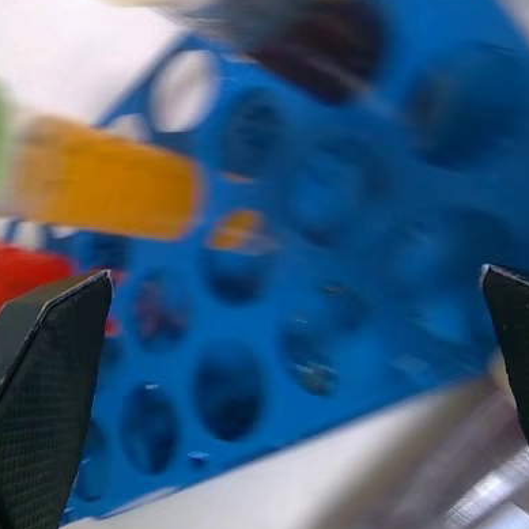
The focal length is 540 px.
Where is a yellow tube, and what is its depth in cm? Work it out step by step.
Location: (84, 178)
Opposite edges: (98, 230), (116, 138)
Size in the image = √((116 − 98)² + (230 − 138)²) = 94 px
Real size ≈ 2.4 cm
Distance = focal length × real size / size in the image = 540 × 2.4 / 94 = 13.8 cm
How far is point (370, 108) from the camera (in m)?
0.131
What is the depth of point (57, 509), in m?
0.073
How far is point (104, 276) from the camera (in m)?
0.098
